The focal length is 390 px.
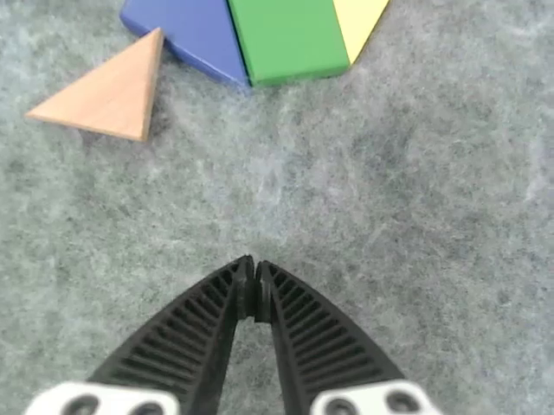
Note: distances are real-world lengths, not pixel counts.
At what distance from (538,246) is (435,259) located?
1.80 inches

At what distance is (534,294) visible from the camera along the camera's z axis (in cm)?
15.5

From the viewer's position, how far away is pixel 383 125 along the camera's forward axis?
0.14 metres

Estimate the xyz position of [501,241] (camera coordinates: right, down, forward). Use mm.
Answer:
(84, 13, 153)

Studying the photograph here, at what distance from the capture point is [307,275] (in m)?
0.14

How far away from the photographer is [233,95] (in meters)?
0.13

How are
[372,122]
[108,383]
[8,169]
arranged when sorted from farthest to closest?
[372,122] → [8,169] → [108,383]

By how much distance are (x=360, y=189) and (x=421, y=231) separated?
28mm

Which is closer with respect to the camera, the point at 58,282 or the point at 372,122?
the point at 58,282

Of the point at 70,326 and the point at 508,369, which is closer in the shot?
the point at 70,326

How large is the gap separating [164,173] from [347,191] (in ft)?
0.21

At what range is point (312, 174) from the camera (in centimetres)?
13.9

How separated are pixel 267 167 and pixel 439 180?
0.07 metres

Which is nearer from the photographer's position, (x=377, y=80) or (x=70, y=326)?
(x=70, y=326)

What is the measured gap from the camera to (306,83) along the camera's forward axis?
0.14 meters

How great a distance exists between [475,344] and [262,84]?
0.12 metres

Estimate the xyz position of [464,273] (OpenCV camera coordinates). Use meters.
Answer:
(0.068, 0.025, 0.149)

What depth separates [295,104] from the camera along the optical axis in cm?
13.9

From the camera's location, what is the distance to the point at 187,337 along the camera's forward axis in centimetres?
9.2

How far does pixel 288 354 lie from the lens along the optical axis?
8.8 cm

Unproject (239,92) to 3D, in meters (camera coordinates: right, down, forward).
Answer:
(-0.016, -0.040, 0.135)

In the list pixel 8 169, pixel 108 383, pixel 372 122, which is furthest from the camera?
pixel 372 122
